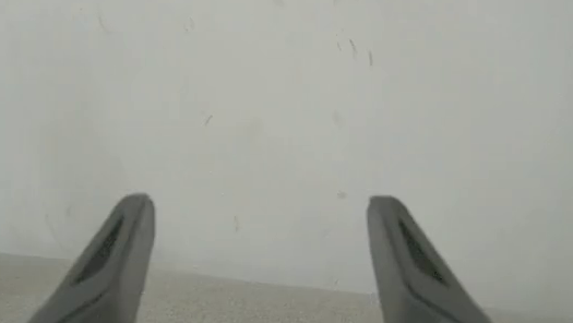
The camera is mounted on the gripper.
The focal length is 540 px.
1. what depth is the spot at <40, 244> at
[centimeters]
71.7 centimeters
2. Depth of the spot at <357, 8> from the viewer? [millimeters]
541 millimeters
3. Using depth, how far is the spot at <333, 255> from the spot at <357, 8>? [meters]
0.273 meters
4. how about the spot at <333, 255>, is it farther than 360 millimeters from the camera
yes
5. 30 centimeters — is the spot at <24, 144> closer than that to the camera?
no
